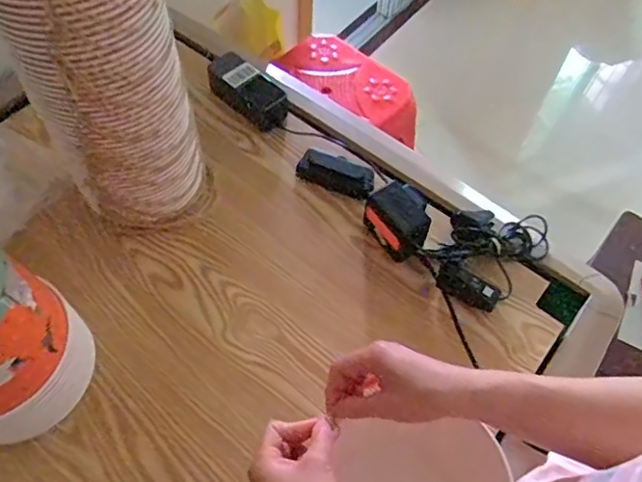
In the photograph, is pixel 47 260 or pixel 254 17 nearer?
pixel 47 260

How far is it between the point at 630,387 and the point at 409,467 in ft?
0.856

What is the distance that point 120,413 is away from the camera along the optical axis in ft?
2.027

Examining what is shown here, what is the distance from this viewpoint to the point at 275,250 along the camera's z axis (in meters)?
0.731

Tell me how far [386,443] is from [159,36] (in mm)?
496

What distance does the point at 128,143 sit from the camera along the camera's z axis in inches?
24.17

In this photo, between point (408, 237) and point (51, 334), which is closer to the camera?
point (51, 334)

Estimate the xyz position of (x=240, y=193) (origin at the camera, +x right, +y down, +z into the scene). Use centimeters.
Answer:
(-11.4, -6.8, 78.0)

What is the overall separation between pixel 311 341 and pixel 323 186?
23.0cm

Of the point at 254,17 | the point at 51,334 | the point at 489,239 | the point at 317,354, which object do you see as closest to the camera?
the point at 51,334

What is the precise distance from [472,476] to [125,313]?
442mm

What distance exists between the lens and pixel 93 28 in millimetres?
487

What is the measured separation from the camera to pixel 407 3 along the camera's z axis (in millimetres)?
2316

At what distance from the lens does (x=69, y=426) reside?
1.996 ft

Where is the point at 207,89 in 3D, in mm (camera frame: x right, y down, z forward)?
(-176, -236, 856)

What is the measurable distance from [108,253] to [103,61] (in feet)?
0.921

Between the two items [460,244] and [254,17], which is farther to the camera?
[254,17]

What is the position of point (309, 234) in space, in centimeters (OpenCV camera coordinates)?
(-1.5, -0.9, 75.0)

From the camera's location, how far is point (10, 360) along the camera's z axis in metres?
0.493

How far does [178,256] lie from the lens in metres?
0.717

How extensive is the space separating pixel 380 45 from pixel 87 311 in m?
2.251

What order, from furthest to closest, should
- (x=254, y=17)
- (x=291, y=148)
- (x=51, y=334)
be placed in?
(x=254, y=17), (x=291, y=148), (x=51, y=334)

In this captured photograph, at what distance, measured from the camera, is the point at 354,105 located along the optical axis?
115.2 centimetres
